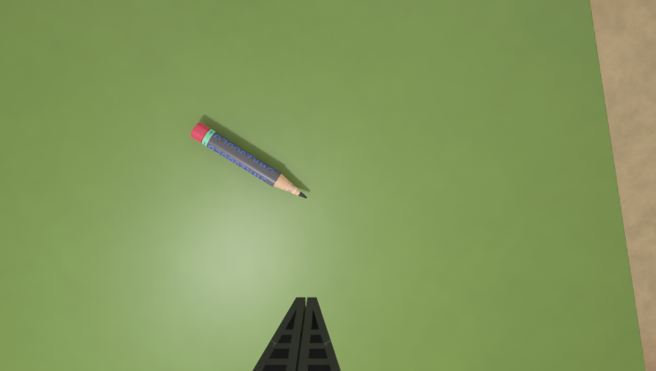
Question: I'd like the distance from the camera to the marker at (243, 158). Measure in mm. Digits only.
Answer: 404

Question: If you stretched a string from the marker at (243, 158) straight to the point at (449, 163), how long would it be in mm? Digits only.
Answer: 218

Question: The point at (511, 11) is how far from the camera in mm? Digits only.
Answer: 383

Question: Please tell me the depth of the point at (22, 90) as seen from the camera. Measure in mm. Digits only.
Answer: 407

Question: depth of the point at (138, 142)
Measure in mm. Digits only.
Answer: 419

